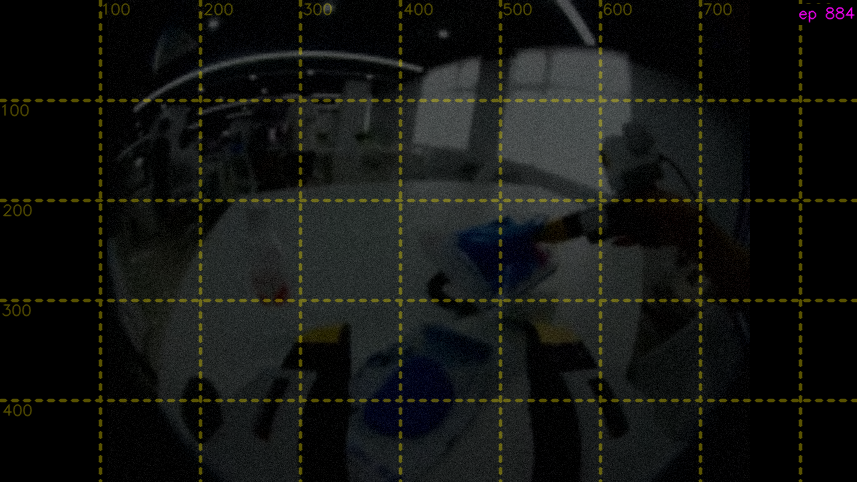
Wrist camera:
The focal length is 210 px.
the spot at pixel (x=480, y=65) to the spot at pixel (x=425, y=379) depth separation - 2.4m
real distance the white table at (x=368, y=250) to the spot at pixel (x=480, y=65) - 3.6m
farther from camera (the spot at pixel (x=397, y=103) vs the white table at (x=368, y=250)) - The spot at pixel (x=397, y=103)
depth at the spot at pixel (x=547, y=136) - 2.1m
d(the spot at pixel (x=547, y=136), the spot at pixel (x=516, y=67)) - 1.2m
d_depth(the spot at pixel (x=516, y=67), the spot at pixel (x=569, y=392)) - 2.1m
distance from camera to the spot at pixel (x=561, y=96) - 1.8m
